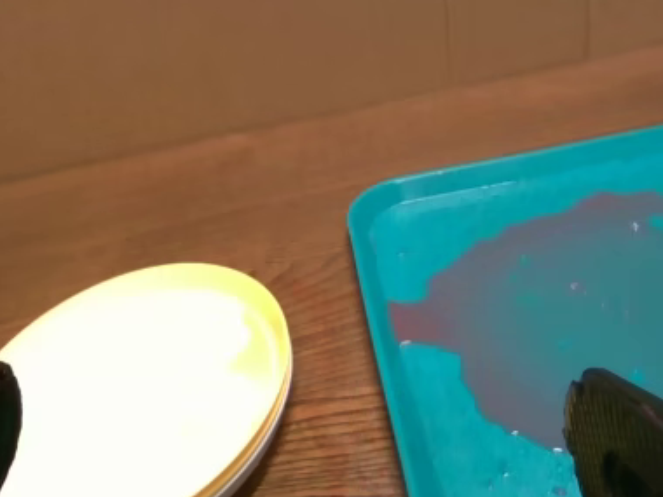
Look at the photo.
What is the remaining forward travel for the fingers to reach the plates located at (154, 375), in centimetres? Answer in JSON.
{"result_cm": 17.4}
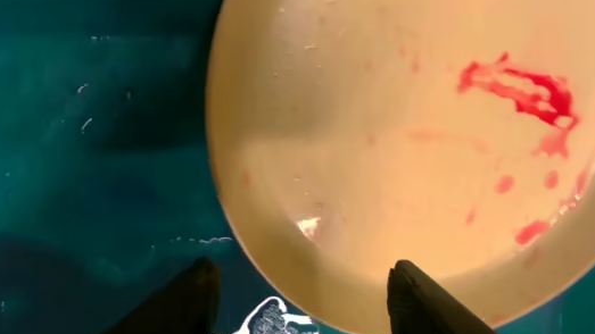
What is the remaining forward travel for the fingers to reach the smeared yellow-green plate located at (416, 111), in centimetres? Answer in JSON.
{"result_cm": 5.8}
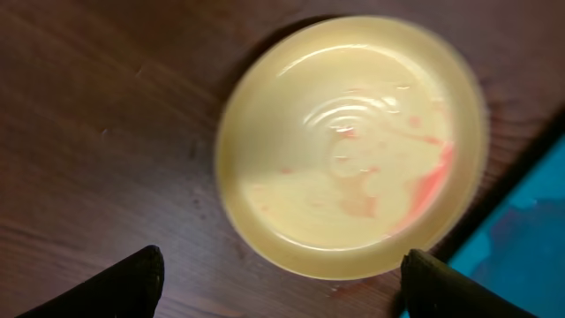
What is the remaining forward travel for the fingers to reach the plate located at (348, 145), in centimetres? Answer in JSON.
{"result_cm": 11.3}
